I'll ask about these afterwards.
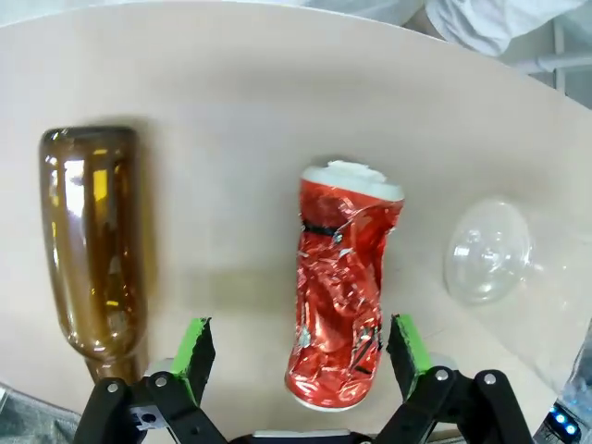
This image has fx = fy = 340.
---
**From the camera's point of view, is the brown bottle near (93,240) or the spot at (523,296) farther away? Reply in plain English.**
Looks like the spot at (523,296).

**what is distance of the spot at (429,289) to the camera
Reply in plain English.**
21.0 cm, roughly.

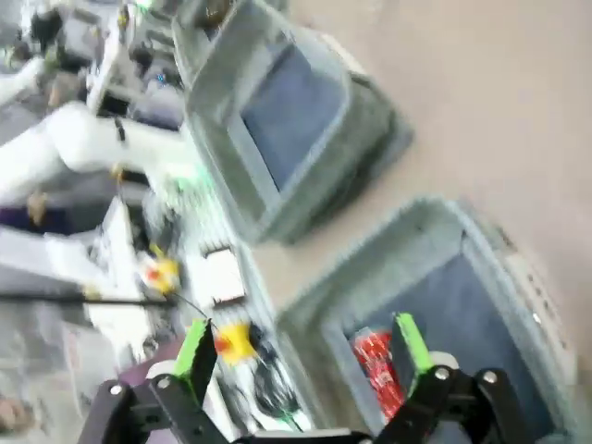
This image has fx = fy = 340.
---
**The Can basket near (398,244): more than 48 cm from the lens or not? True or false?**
false

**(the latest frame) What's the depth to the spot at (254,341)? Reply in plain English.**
The depth is 65.9 cm.

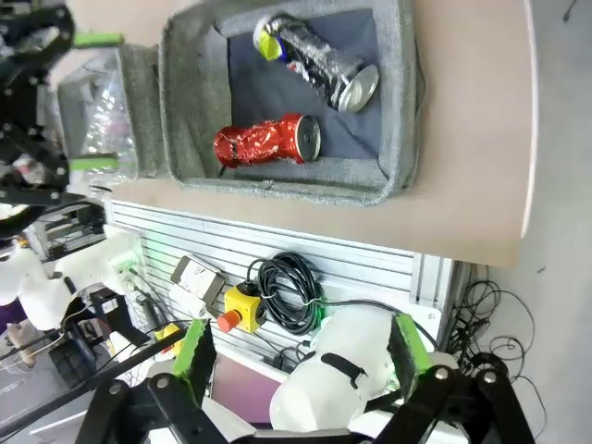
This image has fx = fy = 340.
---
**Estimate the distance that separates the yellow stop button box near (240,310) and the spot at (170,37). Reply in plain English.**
About 52.5 cm apart.

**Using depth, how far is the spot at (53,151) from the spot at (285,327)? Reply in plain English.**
Close to 55.2 cm.

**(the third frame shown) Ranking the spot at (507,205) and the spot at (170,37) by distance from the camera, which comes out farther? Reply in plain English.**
The spot at (170,37) is further.

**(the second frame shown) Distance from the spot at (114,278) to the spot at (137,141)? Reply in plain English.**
It's about 49.3 cm.

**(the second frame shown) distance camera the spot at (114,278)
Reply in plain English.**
Somewhere near 100.2 cm.

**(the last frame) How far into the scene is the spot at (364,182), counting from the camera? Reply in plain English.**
34.5 cm from the camera.

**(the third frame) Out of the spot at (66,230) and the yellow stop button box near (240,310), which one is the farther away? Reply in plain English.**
The spot at (66,230) is further.

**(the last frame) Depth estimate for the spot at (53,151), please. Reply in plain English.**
I'd say 19.7 cm.

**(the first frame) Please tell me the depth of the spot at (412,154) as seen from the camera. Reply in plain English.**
It's roughly 18.8 cm from the lens.

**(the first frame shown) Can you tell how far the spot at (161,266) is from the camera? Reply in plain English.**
18.9 cm.

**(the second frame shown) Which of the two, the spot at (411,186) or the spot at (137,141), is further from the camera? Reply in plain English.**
the spot at (137,141)

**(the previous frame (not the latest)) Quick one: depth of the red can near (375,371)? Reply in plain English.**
Maybe 29.9 cm.

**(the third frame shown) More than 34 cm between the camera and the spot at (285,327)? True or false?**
true

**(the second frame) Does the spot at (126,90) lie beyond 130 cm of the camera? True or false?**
true

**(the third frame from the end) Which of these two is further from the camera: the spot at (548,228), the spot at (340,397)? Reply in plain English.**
I think the spot at (548,228).

